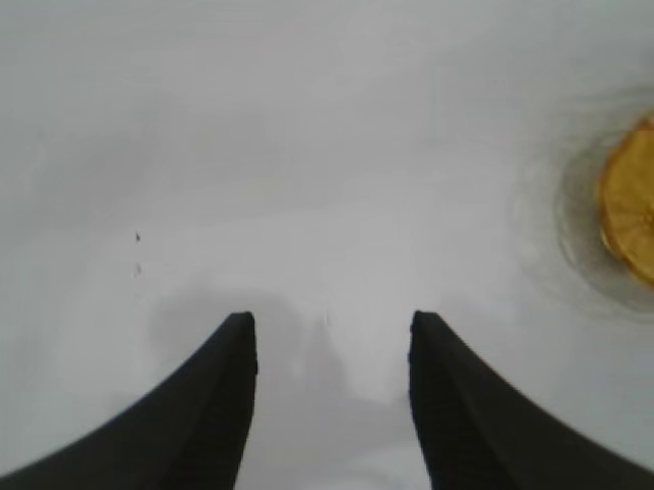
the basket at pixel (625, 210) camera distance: 11.6in
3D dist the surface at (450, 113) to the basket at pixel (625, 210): 4.5in
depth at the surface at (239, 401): 4.1in
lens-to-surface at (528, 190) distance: 12.8in
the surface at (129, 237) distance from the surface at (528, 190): 9.6in
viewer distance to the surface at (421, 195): 12.7in
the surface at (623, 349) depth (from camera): 12.1in
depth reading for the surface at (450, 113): 13.1in
